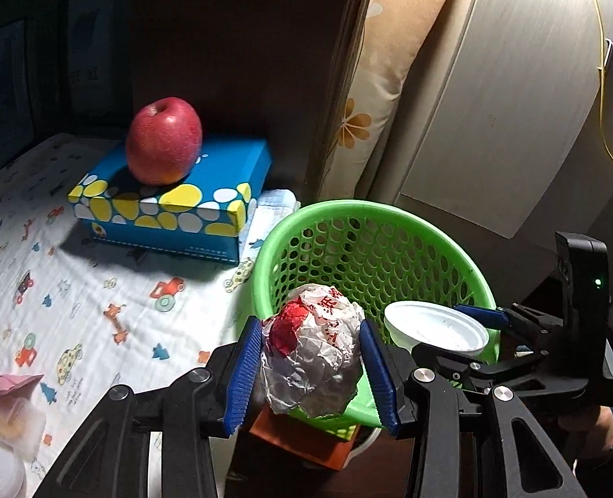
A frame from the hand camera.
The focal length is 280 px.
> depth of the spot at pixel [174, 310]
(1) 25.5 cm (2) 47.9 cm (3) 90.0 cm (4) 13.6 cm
1
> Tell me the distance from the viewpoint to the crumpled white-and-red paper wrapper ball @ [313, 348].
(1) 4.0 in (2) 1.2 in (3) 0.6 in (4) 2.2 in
1
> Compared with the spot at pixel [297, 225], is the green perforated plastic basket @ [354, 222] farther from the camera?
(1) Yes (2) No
1
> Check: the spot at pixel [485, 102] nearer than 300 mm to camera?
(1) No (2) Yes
1
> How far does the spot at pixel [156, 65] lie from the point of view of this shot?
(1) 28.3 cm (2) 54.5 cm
1
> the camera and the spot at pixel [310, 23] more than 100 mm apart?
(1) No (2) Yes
2
